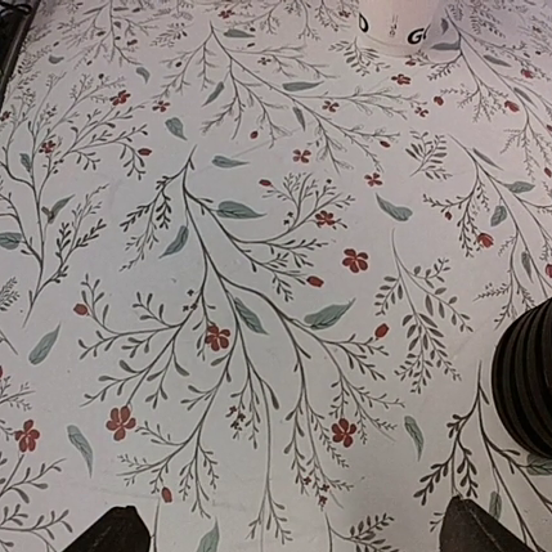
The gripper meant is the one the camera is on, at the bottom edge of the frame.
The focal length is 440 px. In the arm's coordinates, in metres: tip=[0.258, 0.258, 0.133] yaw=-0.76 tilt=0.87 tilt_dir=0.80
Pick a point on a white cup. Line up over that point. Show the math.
White cup: pixel (393, 26)
Where the gripper would land: (289, 511)
Error right in the image ≈ 0.101 m
Error up in the image ≈ 0.368 m
Image right, in the arm's axes = (cos(yaw), sin(yaw)) = (cos(-0.76), sin(-0.76)) = (0.725, -0.689)
Image up, in the arm's axes = (-sin(yaw), cos(yaw)) = (0.689, 0.725)
Move = error right · image right + error up · image up = 0.101 · (0.725, -0.689) + 0.368 · (0.689, 0.725) = (0.327, 0.197) m
Goal = tip + move = (0.258, 0.258) + (0.327, 0.197) = (0.585, 0.455) m
Length of the move = √(0.327² + 0.197²) = 0.382 m
Lined up before moving (within 0.02 m)? 0.382 ≥ 0.02, so no
